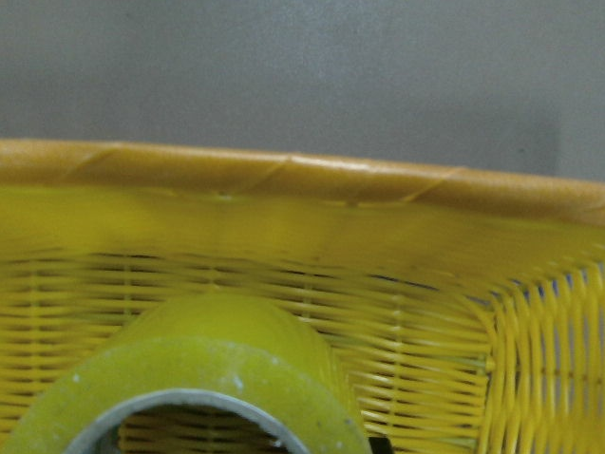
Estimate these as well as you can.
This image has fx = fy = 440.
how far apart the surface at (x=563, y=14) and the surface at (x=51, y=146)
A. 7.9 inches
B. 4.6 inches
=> A
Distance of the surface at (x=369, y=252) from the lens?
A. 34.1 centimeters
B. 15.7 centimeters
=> B
